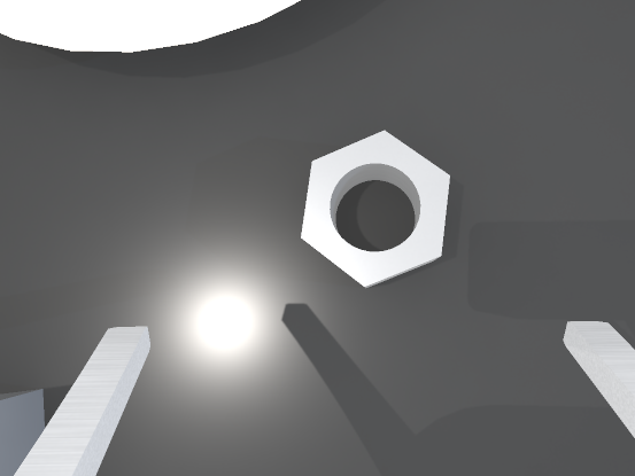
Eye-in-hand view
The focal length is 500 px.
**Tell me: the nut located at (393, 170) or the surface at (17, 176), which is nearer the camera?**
The nut located at (393, 170).

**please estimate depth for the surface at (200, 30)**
0.146 m.

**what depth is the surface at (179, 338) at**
0.161 m.

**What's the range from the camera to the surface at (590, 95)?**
0.154 m.

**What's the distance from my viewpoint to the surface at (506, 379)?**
0.148 m.

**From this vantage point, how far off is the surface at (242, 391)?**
0.156 m.

